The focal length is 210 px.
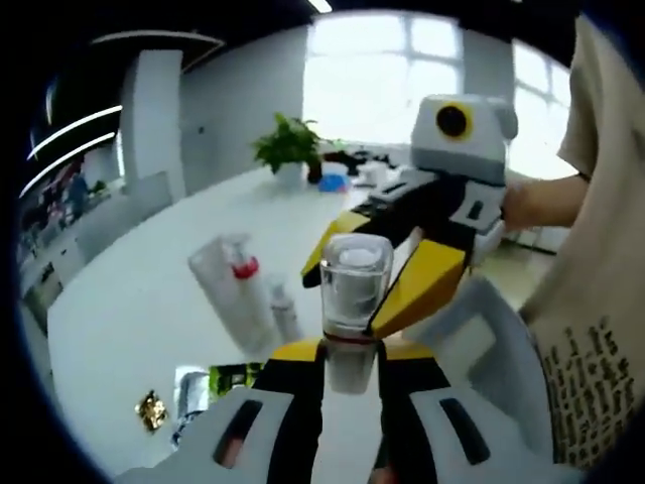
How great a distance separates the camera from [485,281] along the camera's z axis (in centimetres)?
21.3

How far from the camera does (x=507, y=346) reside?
0.157 meters

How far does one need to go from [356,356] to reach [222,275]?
7.53 inches

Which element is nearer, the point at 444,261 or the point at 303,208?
the point at 444,261

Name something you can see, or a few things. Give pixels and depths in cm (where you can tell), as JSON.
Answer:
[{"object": "white tube", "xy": [227, 292], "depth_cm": 22.4}, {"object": "small red-collared bottle", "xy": [284, 313], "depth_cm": 26.3}, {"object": "white counter", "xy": [141, 303]}, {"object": "gold packet", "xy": [152, 410]}]

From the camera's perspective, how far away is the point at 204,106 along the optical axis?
2007mm

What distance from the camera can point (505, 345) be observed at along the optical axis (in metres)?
0.160

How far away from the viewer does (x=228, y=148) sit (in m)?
2.306

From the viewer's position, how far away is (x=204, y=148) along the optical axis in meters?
2.326

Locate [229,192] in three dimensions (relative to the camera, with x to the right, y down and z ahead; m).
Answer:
(-0.608, -0.297, 0.997)

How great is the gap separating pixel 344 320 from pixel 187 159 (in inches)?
141.87

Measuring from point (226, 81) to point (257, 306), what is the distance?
307.1cm

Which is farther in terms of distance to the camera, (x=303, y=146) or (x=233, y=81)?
(x=233, y=81)

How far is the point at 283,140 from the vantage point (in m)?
0.903

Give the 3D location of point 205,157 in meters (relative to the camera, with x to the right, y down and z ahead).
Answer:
(-1.983, -1.291, 2.397)

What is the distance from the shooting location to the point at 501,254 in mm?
1911

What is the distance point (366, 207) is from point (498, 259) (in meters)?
2.370
